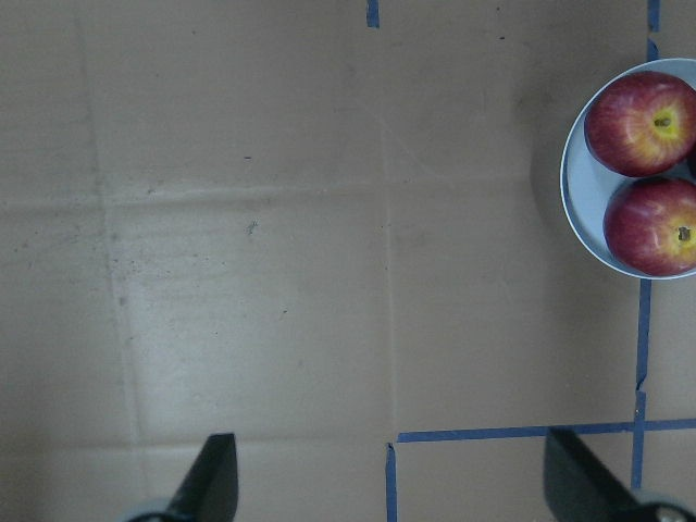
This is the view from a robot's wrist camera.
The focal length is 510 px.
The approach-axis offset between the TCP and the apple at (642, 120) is 22.4 cm.
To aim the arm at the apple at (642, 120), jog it 19.9 cm right and 13.9 cm up.
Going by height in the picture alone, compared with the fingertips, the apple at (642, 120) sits higher.
